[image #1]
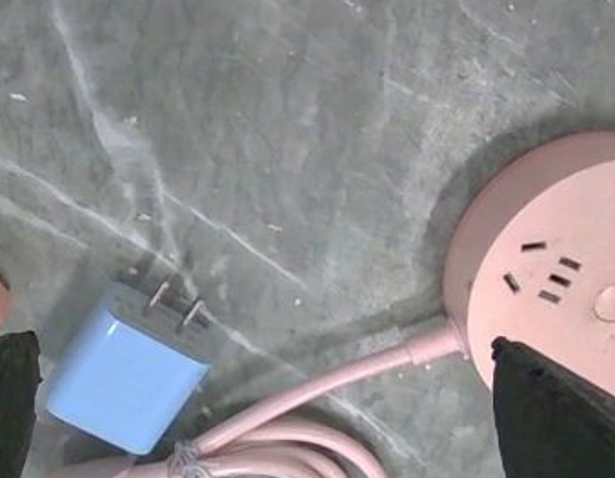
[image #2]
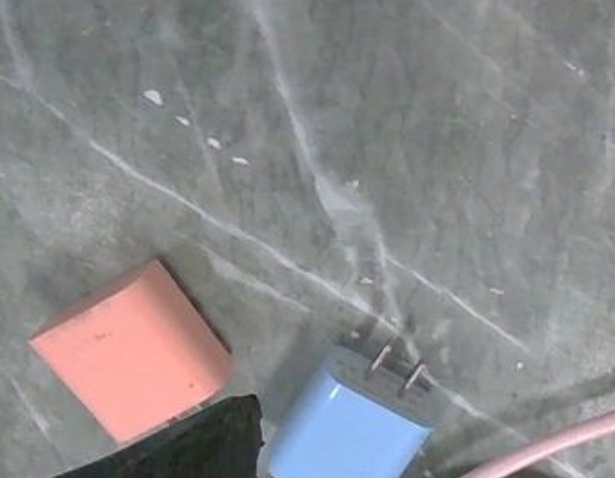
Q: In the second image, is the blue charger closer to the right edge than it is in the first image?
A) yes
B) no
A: A
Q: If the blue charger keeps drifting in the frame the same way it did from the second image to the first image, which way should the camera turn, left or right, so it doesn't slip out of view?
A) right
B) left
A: B
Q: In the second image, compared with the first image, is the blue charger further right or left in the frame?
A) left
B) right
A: B
